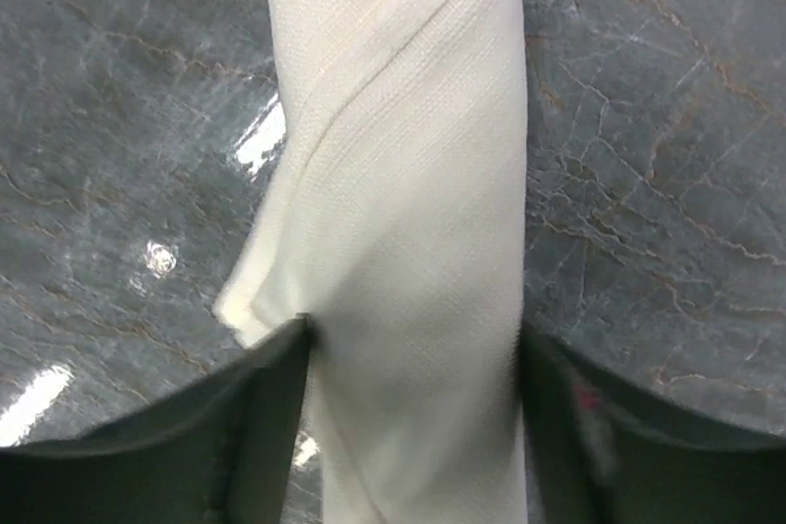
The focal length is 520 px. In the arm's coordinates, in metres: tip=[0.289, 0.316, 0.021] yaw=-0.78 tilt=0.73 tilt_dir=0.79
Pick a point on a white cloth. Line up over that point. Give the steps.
White cloth: pixel (389, 230)
Spot straight below the gripper: (410, 333)
Error right in the image ~ -0.005 m
Error up in the image ~ 0.030 m
Image right, in the arm's axes = (cos(yaw), sin(yaw)) = (cos(-0.78), sin(-0.78)) = (0.711, -0.703)
Image up, in the arm's axes = (-sin(yaw), cos(yaw)) = (0.703, 0.711)
Move = error right * image right + error up * image up = -0.005 * (0.711, -0.703) + 0.030 * (0.703, 0.711) = (0.018, 0.025) m
New position = tip + move = (0.289, 0.316) + (0.018, 0.025) = (0.307, 0.341) m
Distance to move = sqrt(0.018**2 + 0.025**2) = 0.031 m
Lined up already (within 0.02 m)? 0.031 >= 0.02, so no
